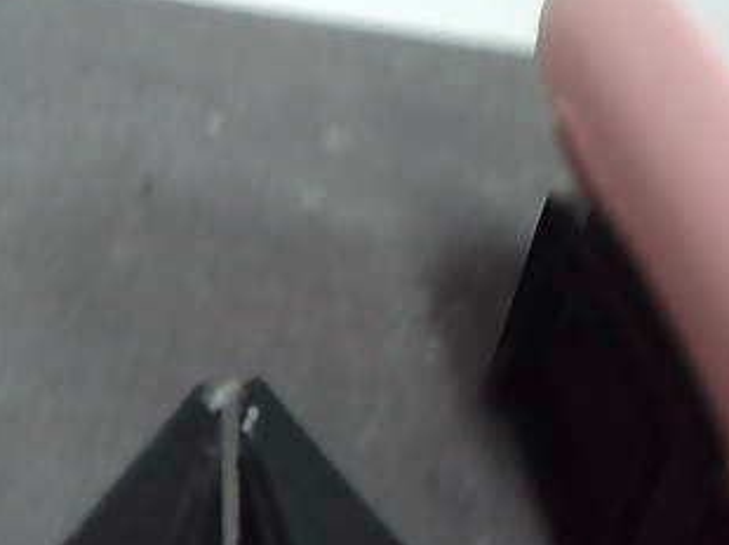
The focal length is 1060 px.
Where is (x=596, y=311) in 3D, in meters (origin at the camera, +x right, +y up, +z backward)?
(0.065, -0.010, -0.319)

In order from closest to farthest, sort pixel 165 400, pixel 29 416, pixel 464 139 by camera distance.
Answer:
pixel 29 416 → pixel 165 400 → pixel 464 139

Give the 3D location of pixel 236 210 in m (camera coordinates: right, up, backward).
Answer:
(-0.057, 0.028, -0.474)

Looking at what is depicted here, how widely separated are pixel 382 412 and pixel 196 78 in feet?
0.949

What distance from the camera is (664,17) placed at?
0.246 meters

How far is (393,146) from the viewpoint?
573mm

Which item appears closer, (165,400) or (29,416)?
(29,416)

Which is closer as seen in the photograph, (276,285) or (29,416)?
(29,416)

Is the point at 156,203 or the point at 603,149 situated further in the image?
the point at 156,203

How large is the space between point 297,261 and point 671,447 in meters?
0.208

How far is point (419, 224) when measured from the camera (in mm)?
502

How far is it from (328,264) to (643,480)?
19.8 cm

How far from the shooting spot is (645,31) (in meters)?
0.248

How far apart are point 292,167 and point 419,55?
217 millimetres

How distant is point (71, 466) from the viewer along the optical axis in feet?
1.049

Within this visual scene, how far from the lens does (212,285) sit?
0.420 meters

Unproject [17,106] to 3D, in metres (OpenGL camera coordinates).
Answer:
(-0.174, 0.083, -0.516)

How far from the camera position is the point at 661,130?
23.9 cm

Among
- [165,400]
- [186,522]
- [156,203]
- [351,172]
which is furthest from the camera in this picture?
[351,172]

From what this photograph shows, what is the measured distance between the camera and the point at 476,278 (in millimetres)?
472

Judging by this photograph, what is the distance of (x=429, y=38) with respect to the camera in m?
0.741

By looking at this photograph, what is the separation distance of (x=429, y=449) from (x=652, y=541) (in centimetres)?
9.6

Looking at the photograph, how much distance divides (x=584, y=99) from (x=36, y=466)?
0.188 metres
